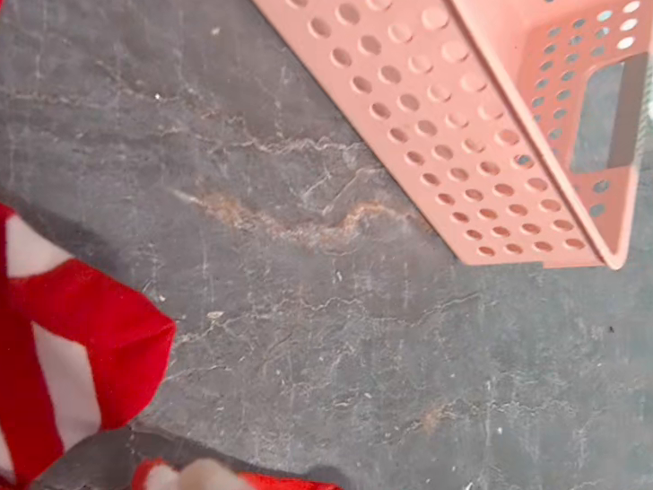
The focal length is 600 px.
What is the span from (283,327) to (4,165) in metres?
0.121

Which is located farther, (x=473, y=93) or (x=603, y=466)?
(x=603, y=466)

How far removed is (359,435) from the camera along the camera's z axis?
28.0 centimetres

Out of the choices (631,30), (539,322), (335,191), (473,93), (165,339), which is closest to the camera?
(165,339)

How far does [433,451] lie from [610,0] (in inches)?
11.58

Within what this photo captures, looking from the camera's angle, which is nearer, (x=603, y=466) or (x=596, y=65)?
(x=596, y=65)

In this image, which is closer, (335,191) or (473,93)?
(473,93)

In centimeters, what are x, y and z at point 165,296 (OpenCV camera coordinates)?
(-5.8, 1.8, 21.1)

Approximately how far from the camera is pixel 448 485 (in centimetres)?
33.1

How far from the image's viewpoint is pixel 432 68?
0.817 ft

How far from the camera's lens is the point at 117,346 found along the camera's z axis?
0.170 metres

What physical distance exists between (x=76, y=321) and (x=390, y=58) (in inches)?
6.19

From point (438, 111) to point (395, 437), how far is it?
14.7 cm

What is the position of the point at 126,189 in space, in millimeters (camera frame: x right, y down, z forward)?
(-69, -17, 205)

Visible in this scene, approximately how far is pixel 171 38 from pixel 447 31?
0.100 m

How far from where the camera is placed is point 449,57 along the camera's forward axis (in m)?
0.241

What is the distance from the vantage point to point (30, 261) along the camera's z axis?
0.505ft

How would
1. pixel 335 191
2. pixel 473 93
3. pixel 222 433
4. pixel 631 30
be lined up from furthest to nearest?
pixel 631 30, pixel 335 191, pixel 473 93, pixel 222 433

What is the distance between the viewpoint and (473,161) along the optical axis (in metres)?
0.280

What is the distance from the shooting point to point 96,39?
204 millimetres

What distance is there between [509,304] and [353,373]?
0.531 ft

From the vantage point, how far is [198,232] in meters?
0.225

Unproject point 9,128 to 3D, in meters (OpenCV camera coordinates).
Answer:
(-0.096, -0.032, 0.179)
